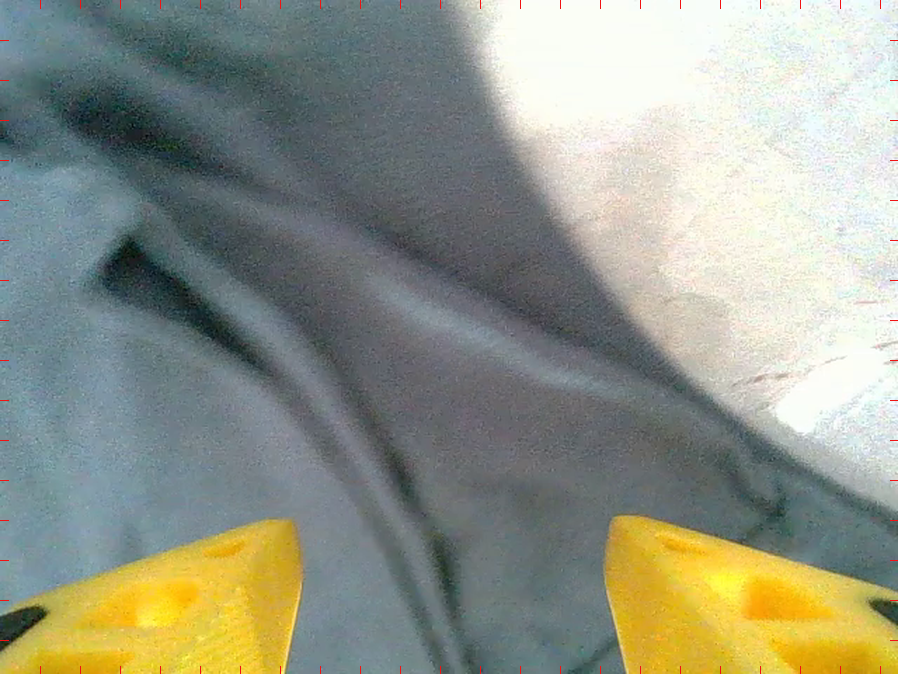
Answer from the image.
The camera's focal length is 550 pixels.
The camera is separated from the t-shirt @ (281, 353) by 132 mm.
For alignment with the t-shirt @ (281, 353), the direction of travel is left.
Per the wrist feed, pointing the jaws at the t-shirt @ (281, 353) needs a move up.
